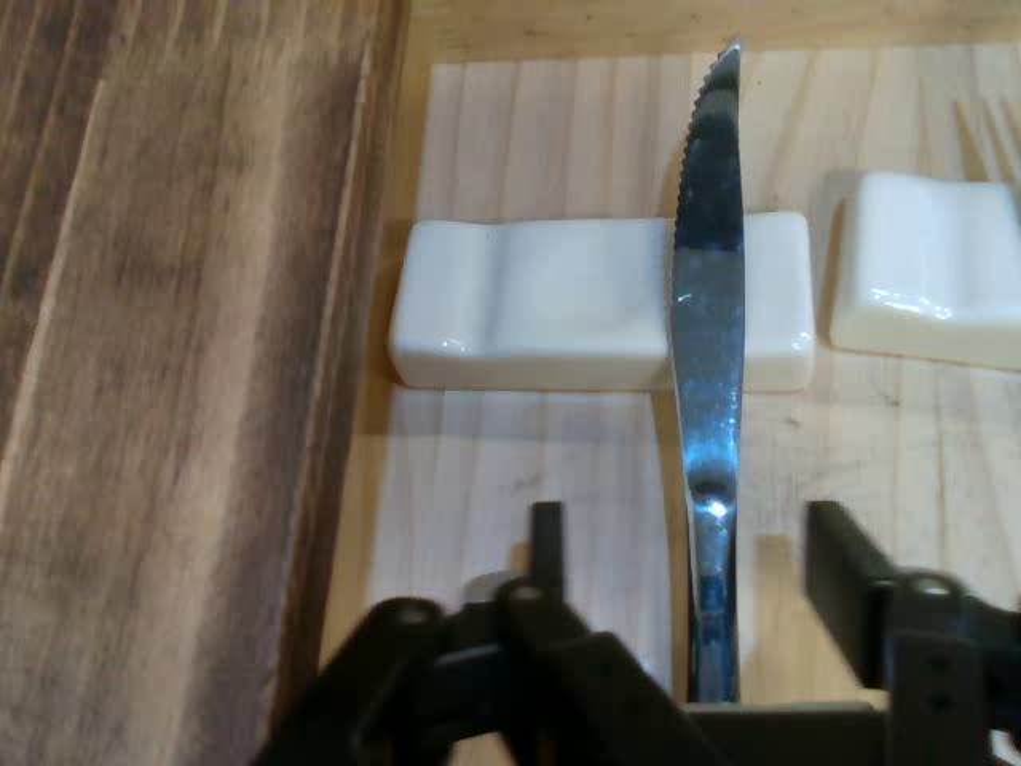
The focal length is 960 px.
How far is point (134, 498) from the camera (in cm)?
14.3
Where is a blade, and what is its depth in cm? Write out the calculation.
Location: (707, 299)
Edges: (674, 371), (742, 371)
Span in pixels = 742 − 674 = 68 px
True span ≈ 1.6 cm
Distance from the camera = focal length × true span ÷ span in pixels = 960 × 1.6 ÷ 68 = 22.6 cm
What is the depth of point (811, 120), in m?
0.278
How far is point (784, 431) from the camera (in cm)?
24.8
